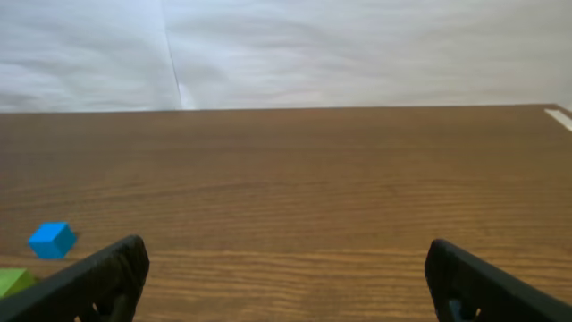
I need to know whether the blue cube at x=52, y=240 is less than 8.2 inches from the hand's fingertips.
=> No.
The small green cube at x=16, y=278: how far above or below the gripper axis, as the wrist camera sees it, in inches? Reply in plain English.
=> I'd say 5.4 inches down.
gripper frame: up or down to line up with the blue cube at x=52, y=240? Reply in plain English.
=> The gripper should go down.
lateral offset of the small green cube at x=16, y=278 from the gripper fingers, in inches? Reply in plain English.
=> 9.5 inches left, roughly.
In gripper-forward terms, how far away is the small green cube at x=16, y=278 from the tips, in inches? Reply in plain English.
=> The small green cube at x=16, y=278: 4.0 inches.
